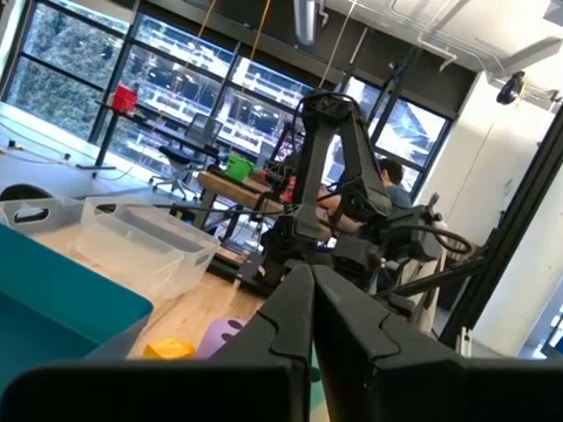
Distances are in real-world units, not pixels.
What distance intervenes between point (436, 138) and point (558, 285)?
191.2 cm

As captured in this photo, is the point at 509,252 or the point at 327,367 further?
the point at 509,252

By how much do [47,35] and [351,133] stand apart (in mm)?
5148

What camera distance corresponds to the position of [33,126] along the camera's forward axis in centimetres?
455.4

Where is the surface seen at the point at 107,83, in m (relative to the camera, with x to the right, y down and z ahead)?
(-2.039, -1.489, 4.428)

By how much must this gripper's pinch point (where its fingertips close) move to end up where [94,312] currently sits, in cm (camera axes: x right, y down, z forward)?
(-21.0, 8.9, 29.3)

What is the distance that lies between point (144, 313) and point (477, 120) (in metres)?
4.39

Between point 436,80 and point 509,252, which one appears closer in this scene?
point 509,252

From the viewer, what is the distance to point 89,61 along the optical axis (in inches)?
174.59

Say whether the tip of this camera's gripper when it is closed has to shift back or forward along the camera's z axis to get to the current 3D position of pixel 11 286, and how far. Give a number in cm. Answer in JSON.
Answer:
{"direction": "forward", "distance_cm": 30.4}

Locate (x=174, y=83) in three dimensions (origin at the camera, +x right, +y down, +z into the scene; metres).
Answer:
(-1.226, -1.453, 4.336)

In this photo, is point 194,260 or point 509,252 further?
point 509,252

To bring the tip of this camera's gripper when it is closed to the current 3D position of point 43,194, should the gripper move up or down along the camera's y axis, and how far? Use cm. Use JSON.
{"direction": "up", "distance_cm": 4.8}

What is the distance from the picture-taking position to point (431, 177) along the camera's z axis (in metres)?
4.14

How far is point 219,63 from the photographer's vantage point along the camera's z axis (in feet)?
13.97

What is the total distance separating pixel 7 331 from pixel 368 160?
0.53m

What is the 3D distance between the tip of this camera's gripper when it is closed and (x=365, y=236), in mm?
483

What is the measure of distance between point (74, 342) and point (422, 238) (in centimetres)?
43.4

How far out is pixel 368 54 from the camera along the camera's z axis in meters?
4.08

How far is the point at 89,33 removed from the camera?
4399 mm

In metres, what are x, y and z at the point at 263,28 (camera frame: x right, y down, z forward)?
(-0.199, -2.000, 4.168)

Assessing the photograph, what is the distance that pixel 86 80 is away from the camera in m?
4.46

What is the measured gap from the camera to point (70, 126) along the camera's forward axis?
4.54m

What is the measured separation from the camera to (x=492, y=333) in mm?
3878

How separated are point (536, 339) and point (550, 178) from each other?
406.4 cm

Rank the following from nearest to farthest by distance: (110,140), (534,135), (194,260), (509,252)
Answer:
(194,260)
(509,252)
(534,135)
(110,140)

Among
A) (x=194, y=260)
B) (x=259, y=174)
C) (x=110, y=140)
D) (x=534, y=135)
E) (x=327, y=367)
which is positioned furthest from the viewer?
(x=110, y=140)
